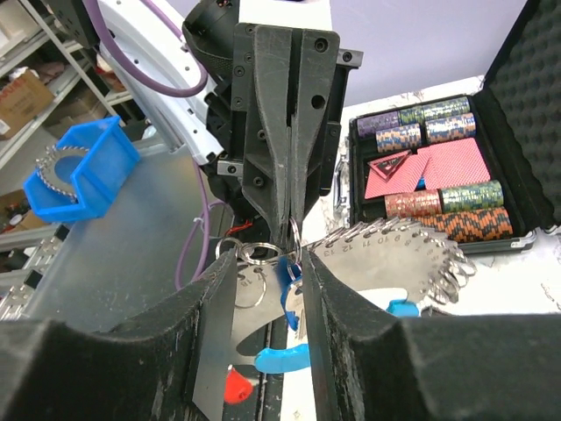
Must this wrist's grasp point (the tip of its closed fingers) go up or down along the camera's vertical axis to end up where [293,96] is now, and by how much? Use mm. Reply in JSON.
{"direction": "up", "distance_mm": 85}

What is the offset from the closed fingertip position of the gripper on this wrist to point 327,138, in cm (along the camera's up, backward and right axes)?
(6.7, -7.2, 3.5)

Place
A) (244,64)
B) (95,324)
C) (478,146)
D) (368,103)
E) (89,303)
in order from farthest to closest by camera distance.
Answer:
(368,103) > (89,303) > (95,324) > (478,146) > (244,64)

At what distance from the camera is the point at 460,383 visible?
30 millimetres

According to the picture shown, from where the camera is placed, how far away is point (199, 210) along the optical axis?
2.152ft

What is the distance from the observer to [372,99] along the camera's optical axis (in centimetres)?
72.1

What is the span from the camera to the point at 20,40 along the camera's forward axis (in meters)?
2.174

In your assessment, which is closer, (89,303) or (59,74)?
(89,303)

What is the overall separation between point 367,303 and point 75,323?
25.10 inches

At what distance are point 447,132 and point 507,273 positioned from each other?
8.96 inches

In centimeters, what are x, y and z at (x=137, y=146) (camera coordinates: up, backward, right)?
(17.8, -91.8, -39.1)

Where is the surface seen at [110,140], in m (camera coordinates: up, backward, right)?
(0.163, -0.780, -0.393)

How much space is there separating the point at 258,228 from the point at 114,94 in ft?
8.208

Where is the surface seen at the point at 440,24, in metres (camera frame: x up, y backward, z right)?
(0.331, -0.599, 0.278)

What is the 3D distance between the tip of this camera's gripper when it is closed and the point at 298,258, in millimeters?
21

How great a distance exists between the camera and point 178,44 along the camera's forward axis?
13.58 inches

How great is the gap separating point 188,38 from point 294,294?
221 millimetres

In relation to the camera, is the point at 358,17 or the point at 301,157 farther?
the point at 358,17

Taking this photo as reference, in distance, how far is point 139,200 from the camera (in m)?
0.748

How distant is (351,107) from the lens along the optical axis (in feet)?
2.321

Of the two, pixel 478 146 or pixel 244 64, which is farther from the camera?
pixel 478 146

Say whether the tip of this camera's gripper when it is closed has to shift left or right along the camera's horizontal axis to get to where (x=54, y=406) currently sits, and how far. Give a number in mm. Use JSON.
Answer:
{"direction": "left", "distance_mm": 18}

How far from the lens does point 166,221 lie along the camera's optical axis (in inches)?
26.38

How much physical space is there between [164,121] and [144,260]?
0.321 m

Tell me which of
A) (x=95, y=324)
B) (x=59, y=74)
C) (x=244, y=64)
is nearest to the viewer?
(x=244, y=64)

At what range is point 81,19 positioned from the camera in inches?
14.48

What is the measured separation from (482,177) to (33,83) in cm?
249.5
